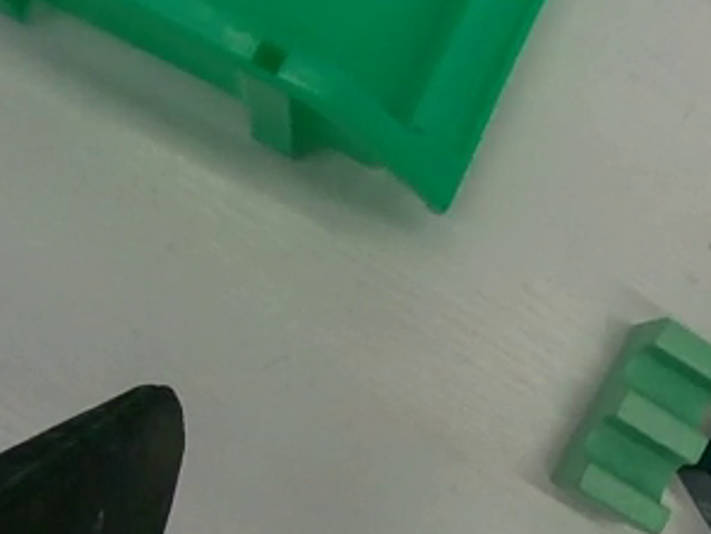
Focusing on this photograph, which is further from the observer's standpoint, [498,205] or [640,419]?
[498,205]

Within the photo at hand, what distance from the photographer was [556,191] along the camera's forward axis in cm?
30.8

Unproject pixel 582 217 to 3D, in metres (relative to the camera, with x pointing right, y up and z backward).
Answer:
(0.076, 0.017, -0.307)

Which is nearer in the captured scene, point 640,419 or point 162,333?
point 640,419

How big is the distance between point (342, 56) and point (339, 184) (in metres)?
0.041

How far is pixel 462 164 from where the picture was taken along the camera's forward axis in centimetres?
27.3

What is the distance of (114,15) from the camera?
28.2 cm

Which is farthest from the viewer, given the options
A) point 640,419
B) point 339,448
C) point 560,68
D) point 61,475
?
point 560,68

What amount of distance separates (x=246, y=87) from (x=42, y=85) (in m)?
0.088

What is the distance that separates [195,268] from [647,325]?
0.466 feet

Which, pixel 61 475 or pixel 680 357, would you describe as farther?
pixel 680 357

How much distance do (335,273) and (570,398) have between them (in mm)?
86

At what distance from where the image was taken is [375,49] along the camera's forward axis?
0.309 meters

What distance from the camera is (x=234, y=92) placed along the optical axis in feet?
0.993

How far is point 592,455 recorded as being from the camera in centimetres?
27.7

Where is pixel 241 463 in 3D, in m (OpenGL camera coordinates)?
(-0.034, -0.060, -0.291)

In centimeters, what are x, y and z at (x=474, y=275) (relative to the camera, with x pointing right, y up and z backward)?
(3.9, -0.3, -30.3)

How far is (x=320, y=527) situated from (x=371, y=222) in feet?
0.316

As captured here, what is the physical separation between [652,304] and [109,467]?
8.61 inches

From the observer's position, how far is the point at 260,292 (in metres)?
0.299

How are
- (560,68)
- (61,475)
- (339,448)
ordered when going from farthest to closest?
(560,68) > (339,448) > (61,475)

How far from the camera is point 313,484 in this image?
29.1cm

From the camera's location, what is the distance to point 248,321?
297mm
